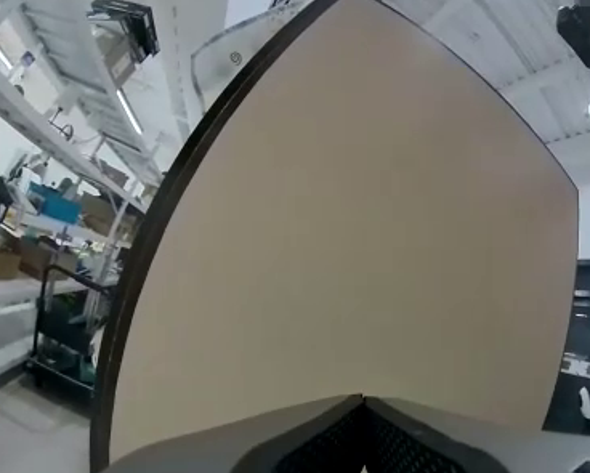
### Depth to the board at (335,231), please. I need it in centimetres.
It's roughly 31.4 cm from the lens.

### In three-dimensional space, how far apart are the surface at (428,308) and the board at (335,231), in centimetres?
Looks like 18.3 cm.

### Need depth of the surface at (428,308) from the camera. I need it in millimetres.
Its depth is about 311 mm.

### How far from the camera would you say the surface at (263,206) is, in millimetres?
The depth is 310 mm.

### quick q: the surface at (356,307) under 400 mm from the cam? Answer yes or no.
yes

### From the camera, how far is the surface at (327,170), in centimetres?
Maybe 32.9 cm.

